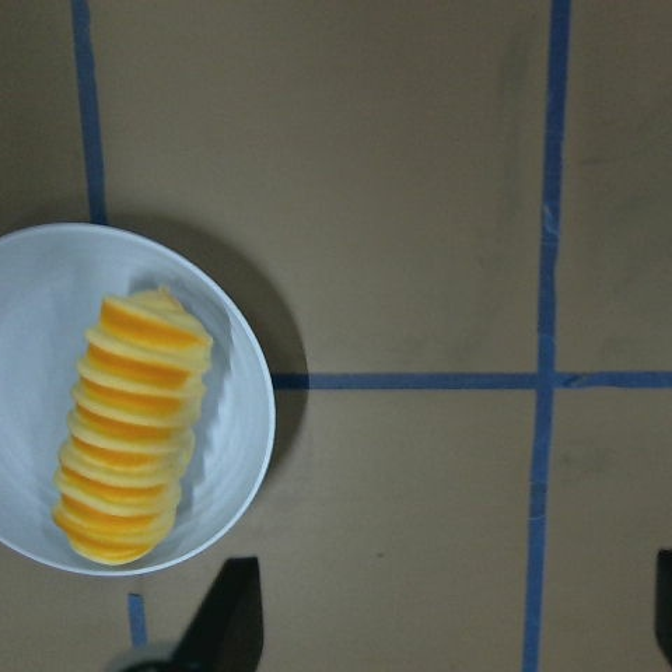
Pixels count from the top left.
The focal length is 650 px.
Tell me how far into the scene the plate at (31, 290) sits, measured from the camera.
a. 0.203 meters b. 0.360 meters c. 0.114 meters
b

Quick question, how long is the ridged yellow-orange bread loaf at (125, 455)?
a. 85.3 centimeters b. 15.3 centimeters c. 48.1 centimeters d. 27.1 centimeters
b

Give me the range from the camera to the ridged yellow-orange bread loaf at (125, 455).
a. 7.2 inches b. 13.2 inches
b

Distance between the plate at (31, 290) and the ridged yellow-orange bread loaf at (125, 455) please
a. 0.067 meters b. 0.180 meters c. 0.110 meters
c

